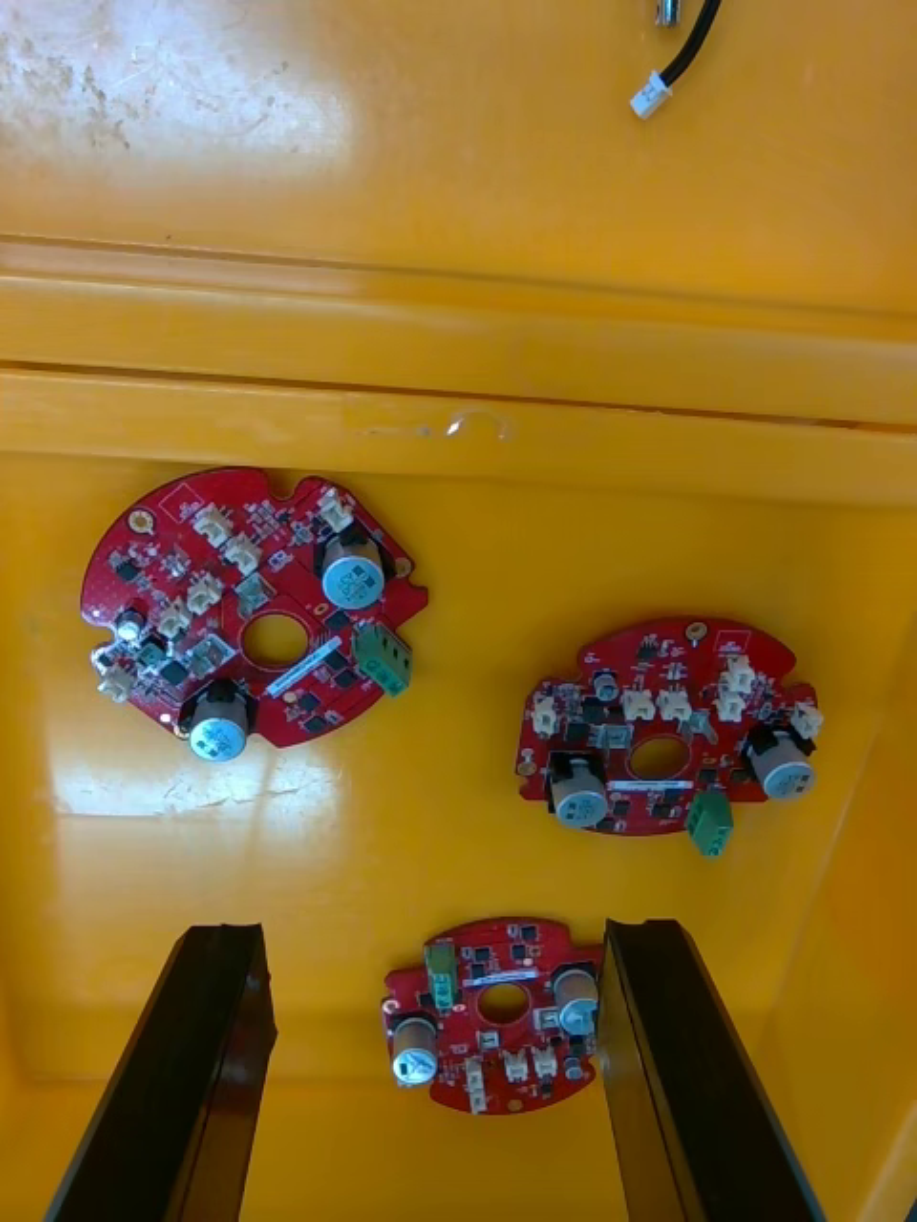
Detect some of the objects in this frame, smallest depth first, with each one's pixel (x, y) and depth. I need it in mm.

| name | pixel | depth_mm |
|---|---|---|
| red circuit board | [149, 558] | 199 |
| red circuit board | [581, 716] | 227 |
| red circuit board | [530, 953] | 276 |

